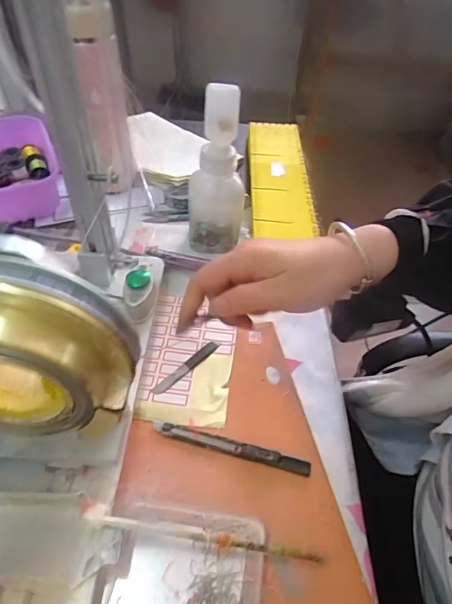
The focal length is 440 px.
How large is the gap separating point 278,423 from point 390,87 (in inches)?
69.97

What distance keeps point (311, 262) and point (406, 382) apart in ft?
0.53

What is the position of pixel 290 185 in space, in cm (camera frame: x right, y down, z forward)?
(9.0, -16.3, 60.1)

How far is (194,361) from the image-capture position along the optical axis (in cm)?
42.8

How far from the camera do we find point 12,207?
537 mm

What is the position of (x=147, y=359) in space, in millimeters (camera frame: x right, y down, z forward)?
(-73, 54, 426)

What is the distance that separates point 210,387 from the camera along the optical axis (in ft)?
1.34

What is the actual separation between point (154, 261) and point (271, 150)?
28.9cm

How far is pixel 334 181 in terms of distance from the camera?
2.28 meters

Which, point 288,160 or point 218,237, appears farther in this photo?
point 288,160

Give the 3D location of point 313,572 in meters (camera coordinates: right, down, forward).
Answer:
(0.062, 0.189, 0.310)

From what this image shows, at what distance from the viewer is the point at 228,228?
1.677ft

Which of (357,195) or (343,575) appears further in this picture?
(357,195)

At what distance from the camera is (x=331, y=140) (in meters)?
2.02

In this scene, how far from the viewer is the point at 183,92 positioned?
185.1cm

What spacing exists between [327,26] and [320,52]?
97mm

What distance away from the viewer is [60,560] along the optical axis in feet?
0.97

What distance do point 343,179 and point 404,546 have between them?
2054 millimetres

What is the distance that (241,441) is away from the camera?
0.37m

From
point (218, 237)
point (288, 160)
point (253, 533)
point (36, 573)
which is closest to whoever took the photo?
point (36, 573)

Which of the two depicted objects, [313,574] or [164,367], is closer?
[313,574]

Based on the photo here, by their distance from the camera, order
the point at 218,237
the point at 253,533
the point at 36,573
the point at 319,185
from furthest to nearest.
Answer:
the point at 319,185, the point at 218,237, the point at 253,533, the point at 36,573
